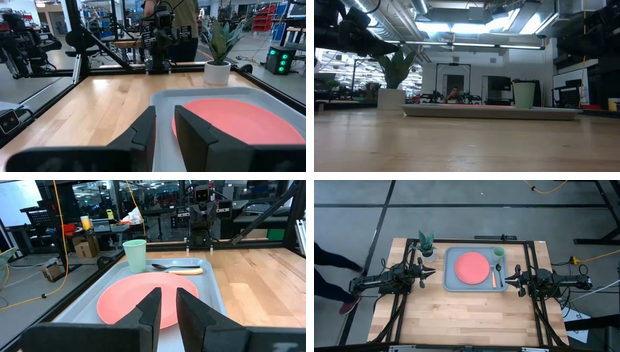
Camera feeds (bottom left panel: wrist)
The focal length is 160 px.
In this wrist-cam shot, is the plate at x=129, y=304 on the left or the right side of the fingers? left
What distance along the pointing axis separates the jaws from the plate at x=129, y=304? 23.5 cm
